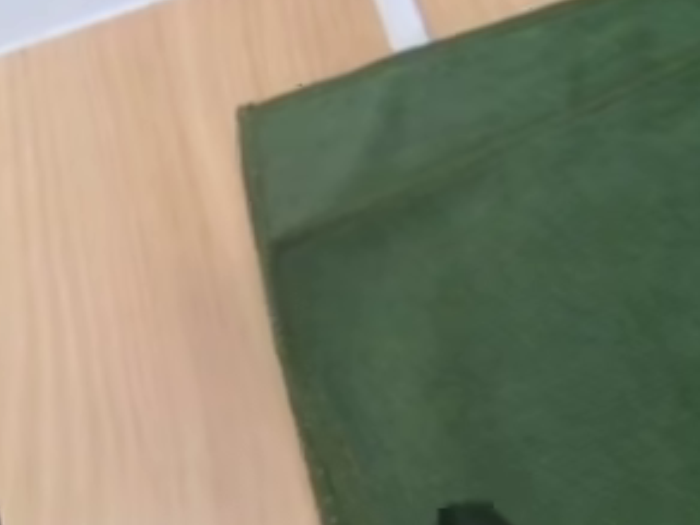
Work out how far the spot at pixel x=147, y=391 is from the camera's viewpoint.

29.3 cm

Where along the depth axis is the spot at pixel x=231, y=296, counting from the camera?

30.0 cm

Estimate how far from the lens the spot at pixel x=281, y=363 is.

28.7 cm

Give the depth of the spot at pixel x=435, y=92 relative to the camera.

31.2 cm

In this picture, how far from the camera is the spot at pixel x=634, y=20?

30.9 cm

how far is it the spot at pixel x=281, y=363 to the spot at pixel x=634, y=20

15.9 cm

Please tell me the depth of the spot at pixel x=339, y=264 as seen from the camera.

29.4 cm

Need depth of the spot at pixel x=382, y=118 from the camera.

31.2 cm

